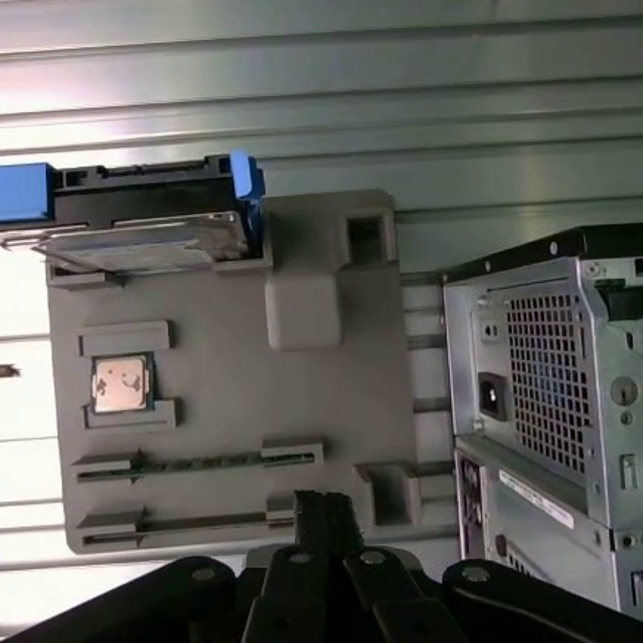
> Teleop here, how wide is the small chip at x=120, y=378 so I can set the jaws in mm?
Around 33 millimetres
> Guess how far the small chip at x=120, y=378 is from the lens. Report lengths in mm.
Around 349 millimetres
